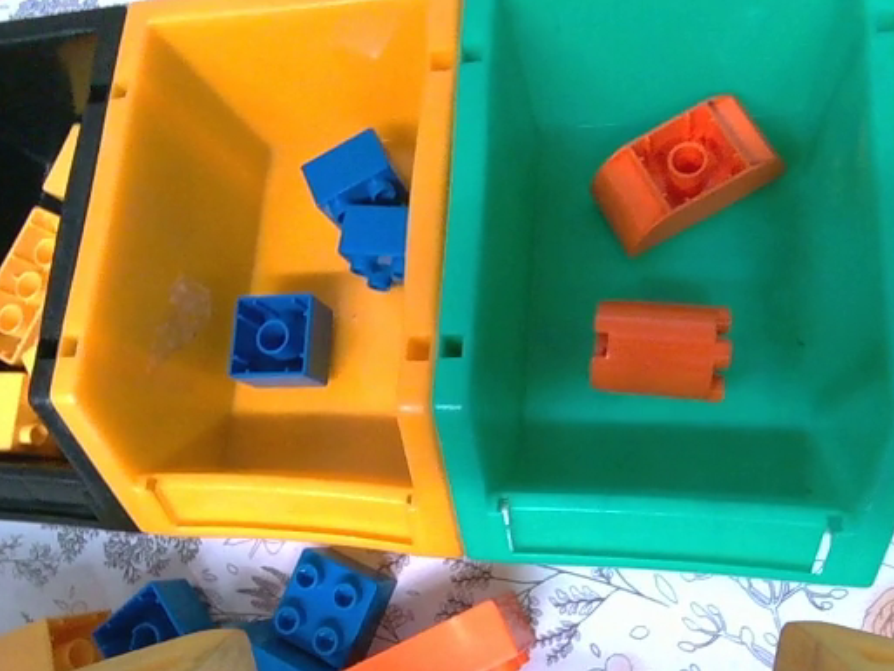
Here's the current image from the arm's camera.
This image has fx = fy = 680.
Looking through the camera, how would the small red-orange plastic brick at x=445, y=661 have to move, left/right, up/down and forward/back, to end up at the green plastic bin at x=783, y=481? 0.112m right / 0.054m up / 0.016m forward
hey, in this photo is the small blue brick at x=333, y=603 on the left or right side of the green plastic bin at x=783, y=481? left
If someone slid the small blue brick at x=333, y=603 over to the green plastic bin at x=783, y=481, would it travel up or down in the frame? up
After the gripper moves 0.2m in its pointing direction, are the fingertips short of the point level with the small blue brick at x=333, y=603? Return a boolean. false
